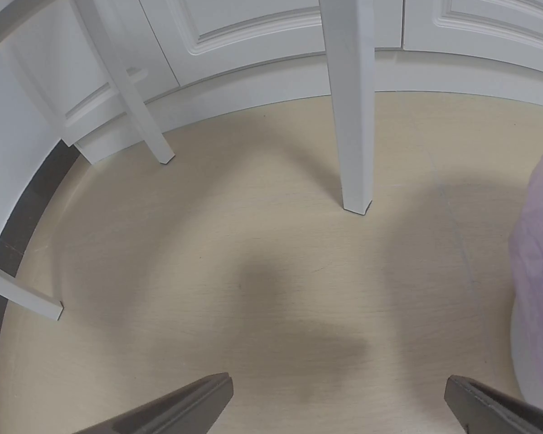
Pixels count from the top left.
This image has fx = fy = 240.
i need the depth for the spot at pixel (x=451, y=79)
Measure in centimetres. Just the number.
33.3
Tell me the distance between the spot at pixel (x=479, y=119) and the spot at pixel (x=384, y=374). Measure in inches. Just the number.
16.7
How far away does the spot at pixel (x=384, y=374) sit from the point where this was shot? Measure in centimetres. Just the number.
14.0
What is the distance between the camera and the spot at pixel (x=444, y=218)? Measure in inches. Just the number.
8.1
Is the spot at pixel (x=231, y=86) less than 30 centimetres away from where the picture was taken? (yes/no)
No
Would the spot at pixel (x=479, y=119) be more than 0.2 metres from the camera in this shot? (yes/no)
Yes
